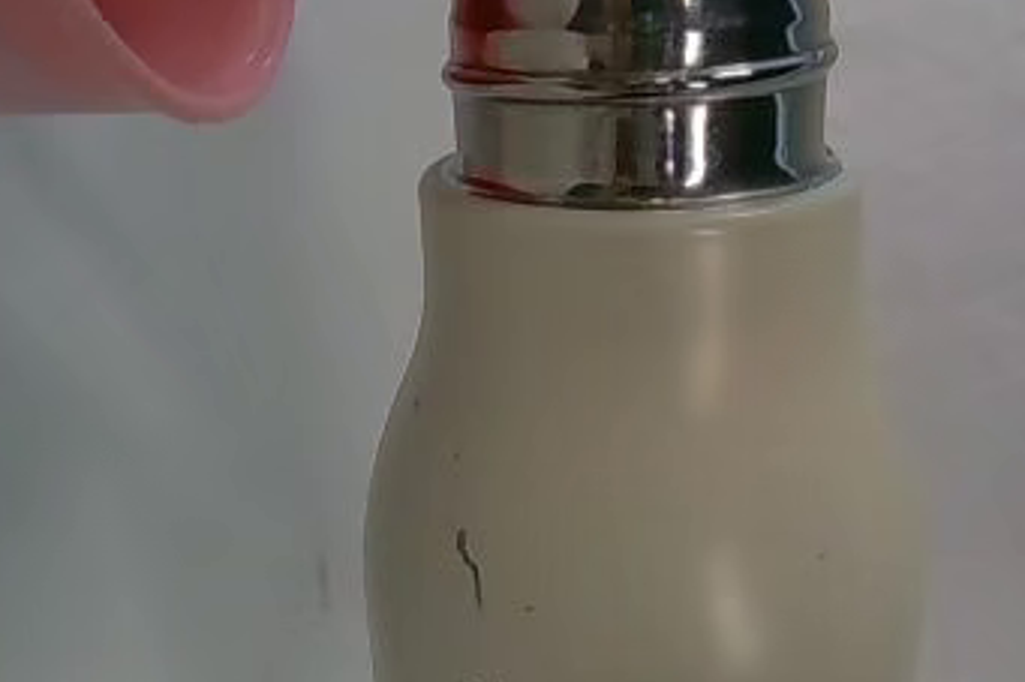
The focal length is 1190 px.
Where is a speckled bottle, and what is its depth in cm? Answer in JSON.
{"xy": [647, 590], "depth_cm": 12.1}
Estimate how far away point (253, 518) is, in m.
0.32
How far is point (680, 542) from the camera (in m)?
0.12
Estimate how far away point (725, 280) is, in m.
0.12
